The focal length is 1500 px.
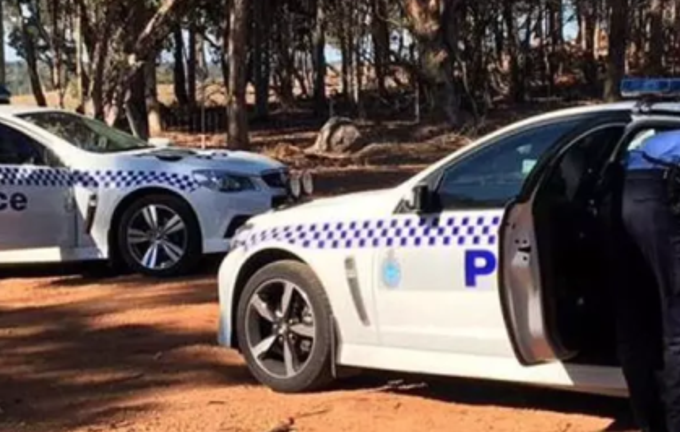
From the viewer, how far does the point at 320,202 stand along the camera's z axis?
7.90 meters

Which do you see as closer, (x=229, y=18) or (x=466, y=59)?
(x=229, y=18)

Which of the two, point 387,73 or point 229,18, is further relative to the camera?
point 387,73

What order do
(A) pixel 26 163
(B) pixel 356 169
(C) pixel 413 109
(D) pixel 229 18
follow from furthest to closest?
(C) pixel 413 109
(D) pixel 229 18
(B) pixel 356 169
(A) pixel 26 163

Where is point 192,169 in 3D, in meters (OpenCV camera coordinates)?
(-1.18, -0.37, 12.12)

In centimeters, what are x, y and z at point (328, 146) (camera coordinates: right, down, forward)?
(-22, -139, 3014)

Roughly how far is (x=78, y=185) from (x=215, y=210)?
1.13 metres

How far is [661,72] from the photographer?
43222 millimetres

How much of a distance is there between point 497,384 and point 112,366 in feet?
7.56

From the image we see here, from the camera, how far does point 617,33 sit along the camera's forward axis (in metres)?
37.0

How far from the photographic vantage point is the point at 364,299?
7.42 meters

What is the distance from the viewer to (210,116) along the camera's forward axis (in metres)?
48.3

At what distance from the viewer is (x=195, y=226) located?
39.7 feet

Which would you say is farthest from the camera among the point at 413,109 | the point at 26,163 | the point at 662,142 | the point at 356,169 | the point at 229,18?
the point at 413,109

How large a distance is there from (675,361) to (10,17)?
39.9 meters

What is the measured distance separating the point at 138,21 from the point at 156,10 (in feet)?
1.28

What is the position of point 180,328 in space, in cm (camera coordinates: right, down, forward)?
(-103, 73, 979)

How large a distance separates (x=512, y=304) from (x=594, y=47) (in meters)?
57.1

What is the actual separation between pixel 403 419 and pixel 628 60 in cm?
4710

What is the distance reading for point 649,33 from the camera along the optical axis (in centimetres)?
4295

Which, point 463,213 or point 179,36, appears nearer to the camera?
point 463,213

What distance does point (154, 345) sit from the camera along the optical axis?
9.31m

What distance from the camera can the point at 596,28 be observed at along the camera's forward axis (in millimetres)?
63815
